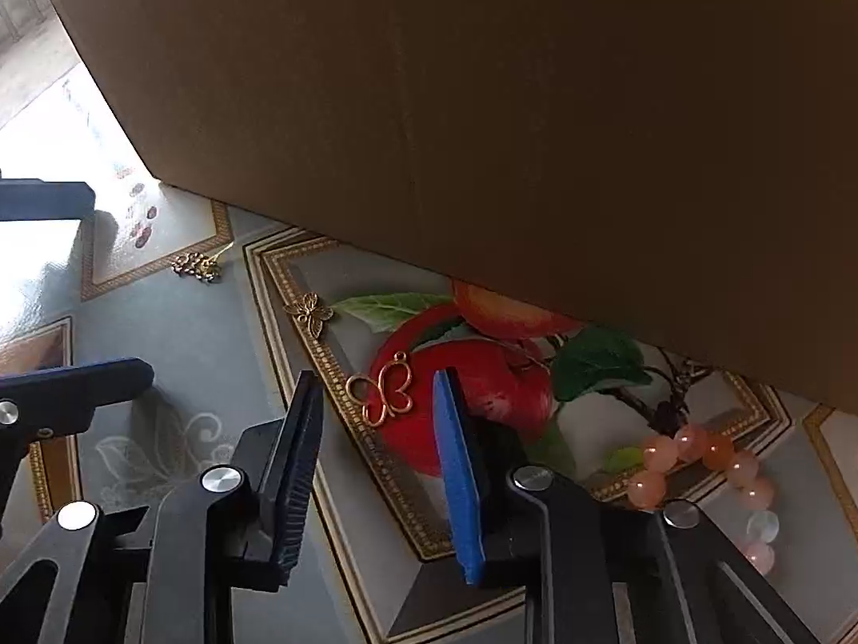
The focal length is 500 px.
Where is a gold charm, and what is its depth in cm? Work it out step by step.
Pixel: (402, 404)
Edge pixels: (360, 404), (413, 376)
Apparent size = √((413 − 360)² + (404 − 376)²) = 60 px
Real size ≈ 1.6 cm
Distance = focal length × real size / apparent size = 500 × 1.6 / 60 = 13.3 cm
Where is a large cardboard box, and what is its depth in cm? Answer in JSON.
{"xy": [602, 75], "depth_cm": 6.7}
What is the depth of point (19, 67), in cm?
137.9
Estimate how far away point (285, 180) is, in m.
0.14
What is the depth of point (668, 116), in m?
0.07
